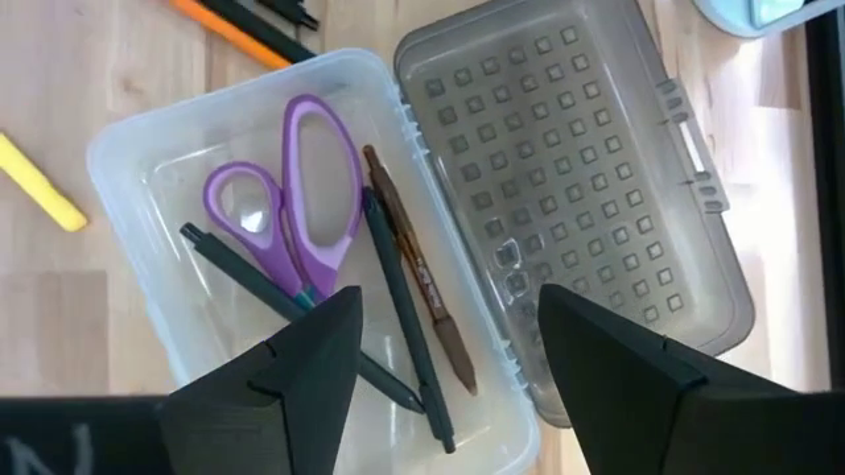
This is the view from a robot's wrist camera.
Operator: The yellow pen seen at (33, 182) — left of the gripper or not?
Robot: yep
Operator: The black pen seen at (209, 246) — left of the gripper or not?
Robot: yep
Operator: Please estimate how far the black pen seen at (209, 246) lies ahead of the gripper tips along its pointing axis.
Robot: 92 millimetres
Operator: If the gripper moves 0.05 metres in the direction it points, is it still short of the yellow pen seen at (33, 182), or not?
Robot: yep
